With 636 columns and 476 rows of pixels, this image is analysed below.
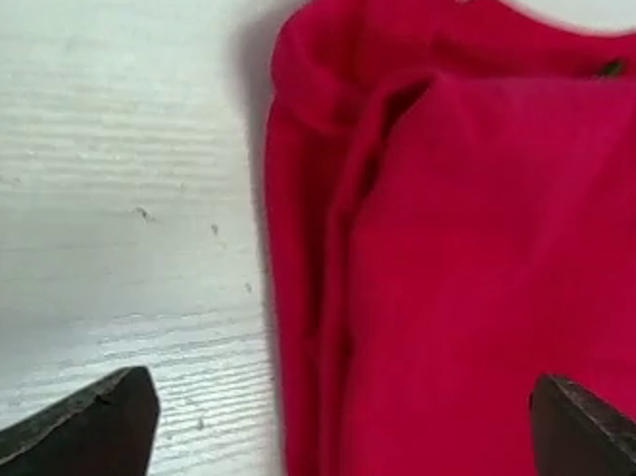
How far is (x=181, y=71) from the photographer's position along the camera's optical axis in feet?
0.633

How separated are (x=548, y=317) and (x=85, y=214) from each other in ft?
0.464

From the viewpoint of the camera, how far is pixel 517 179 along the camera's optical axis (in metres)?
0.212

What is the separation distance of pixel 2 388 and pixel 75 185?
52mm

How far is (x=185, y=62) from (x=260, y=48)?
20mm

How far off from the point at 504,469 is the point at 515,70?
0.124m

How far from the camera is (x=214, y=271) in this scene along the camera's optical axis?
0.203 metres

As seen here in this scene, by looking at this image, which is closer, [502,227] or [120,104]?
[120,104]

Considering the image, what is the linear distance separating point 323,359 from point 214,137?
6.5 cm

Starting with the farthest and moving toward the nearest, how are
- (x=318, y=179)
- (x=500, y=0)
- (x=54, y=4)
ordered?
(x=500, y=0) > (x=318, y=179) > (x=54, y=4)

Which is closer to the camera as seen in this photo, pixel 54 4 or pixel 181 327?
pixel 54 4

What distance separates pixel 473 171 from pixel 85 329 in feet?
0.354

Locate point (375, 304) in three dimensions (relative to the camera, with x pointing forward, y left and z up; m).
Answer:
(0.202, -0.016, -0.018)

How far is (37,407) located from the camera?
0.614 ft

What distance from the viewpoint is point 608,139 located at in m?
0.229

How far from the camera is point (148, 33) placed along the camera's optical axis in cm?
18.8

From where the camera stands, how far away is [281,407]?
21.7 centimetres

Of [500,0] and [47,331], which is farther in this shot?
[500,0]

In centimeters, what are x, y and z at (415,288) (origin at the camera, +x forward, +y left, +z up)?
(20.6, -2.7, -1.4)

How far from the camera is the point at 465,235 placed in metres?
0.211

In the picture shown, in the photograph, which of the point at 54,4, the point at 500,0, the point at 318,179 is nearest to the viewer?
the point at 54,4

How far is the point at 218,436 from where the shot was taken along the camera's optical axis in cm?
21.0

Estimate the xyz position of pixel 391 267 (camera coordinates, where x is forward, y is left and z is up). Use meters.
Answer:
(0.201, -0.020, -0.008)
